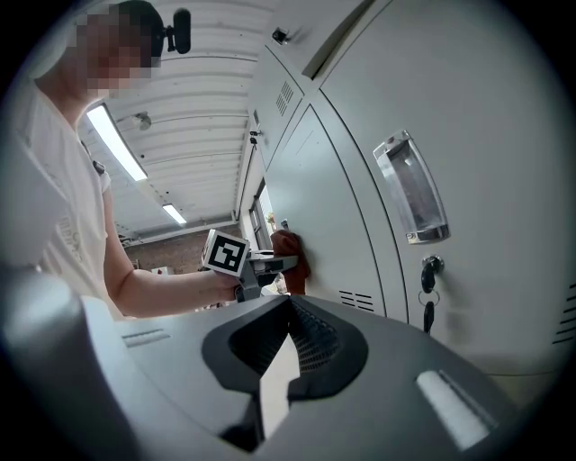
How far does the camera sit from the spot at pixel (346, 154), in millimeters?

Roughly 153 mm.

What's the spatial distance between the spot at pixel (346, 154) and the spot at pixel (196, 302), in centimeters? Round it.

Roughly 35 cm.

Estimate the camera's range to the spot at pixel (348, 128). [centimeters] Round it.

Roughly 14 cm.

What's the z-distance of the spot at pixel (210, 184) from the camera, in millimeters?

Roughly 2818 mm.

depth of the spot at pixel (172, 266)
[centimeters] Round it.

Roughly 401 cm.

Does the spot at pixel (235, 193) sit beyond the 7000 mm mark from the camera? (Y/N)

N.

